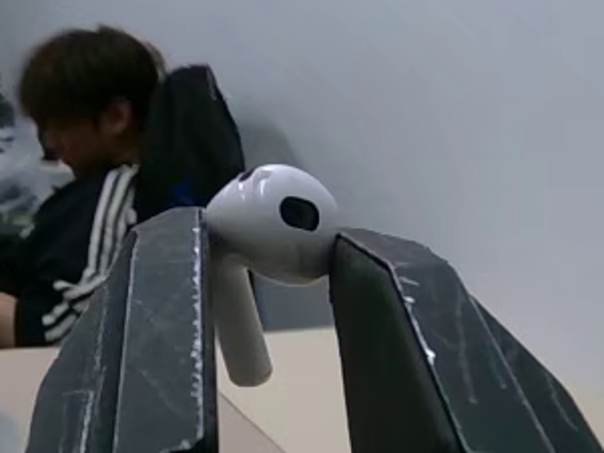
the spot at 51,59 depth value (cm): 118.2
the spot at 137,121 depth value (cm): 122.4
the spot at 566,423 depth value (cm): 6.6
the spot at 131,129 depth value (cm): 121.9
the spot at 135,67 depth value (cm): 120.9
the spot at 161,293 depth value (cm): 7.3
